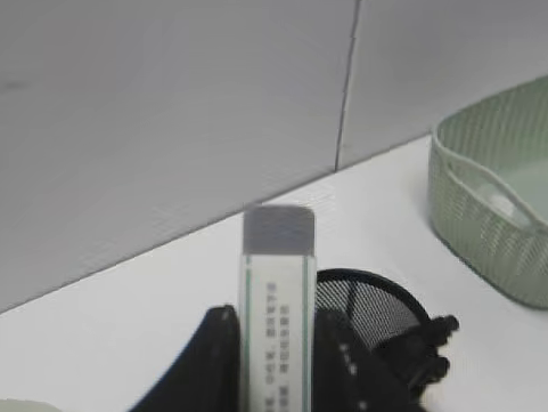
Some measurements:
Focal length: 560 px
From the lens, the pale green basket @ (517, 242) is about 36.1 cm away.
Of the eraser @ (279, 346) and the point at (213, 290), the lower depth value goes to the eraser @ (279, 346).
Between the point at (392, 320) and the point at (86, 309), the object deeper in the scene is the point at (86, 309).
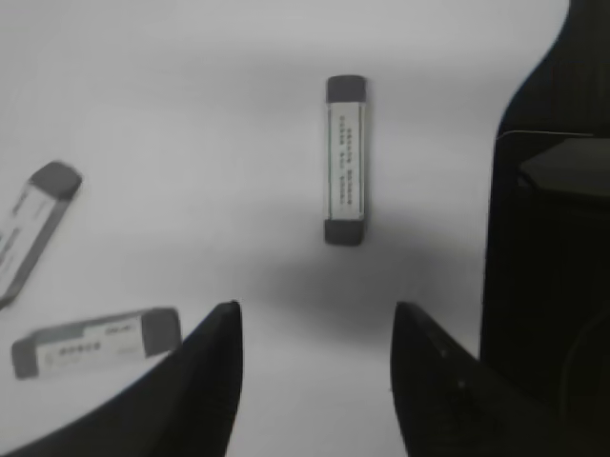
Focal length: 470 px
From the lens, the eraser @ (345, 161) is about 18.3 cm away.
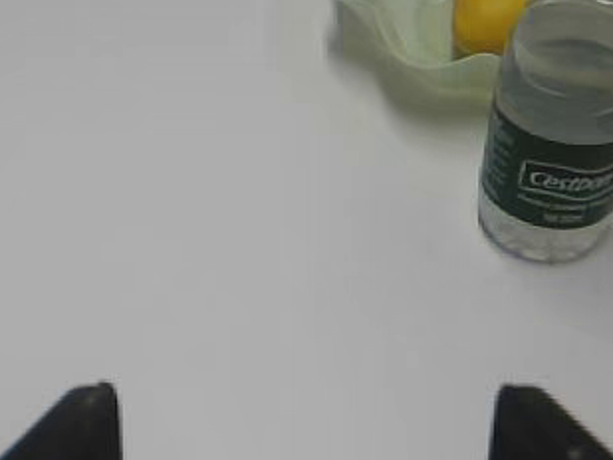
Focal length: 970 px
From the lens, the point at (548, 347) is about 42.8 cm away.
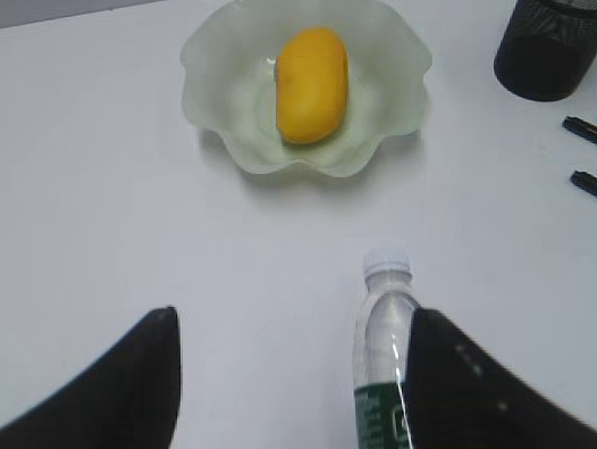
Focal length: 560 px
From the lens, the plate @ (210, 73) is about 48.4 cm away.
